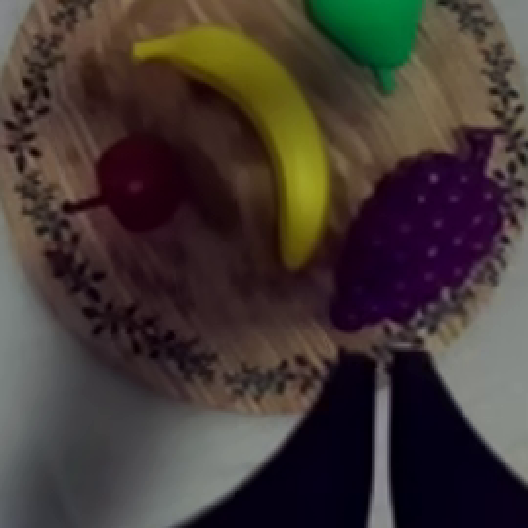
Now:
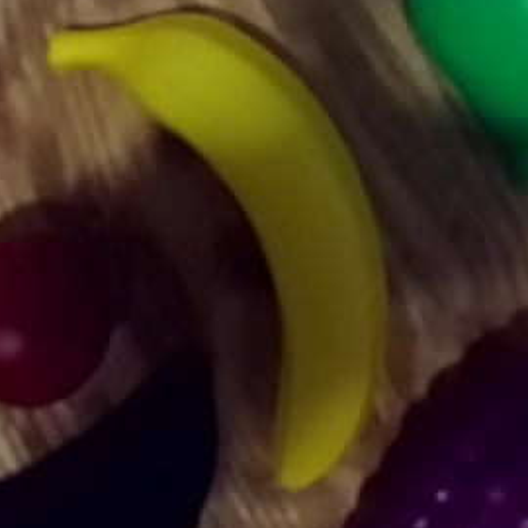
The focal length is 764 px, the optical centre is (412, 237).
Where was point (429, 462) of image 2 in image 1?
[366, 228]
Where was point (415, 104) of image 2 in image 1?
[320, 61]
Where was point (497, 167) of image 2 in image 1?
[370, 85]
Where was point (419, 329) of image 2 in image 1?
[346, 177]
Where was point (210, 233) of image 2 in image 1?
[226, 139]
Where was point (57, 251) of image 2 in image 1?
[155, 139]
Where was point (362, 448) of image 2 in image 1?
[328, 252]
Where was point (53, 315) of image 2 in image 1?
[160, 165]
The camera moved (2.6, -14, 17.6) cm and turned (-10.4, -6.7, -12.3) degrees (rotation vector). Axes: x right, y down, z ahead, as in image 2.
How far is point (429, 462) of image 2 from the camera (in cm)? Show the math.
Match in image 1: (366, 228)
Lens distortion: too large to triangulate
Depth by eye ≈ 21.1 cm
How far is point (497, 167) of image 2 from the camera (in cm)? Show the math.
Match in image 1: (370, 85)
Lens distortion: small
Without the rotation = (370, 85) rotated by (10.4, 6.7, 12.3) degrees = (510, -62)
Shift in y = -62 - 167 = -229 px
Pixels from centre = -62 - 237 = -299 px
Depth = (focal length · move down - pixels from centre · move ahead) / shift = (764 · (-14) - (-299) · 17.6) / (-229) = (-10696 - (-5262.4)) / (-229) = -5433.6 / (-229) = 23.7 cm
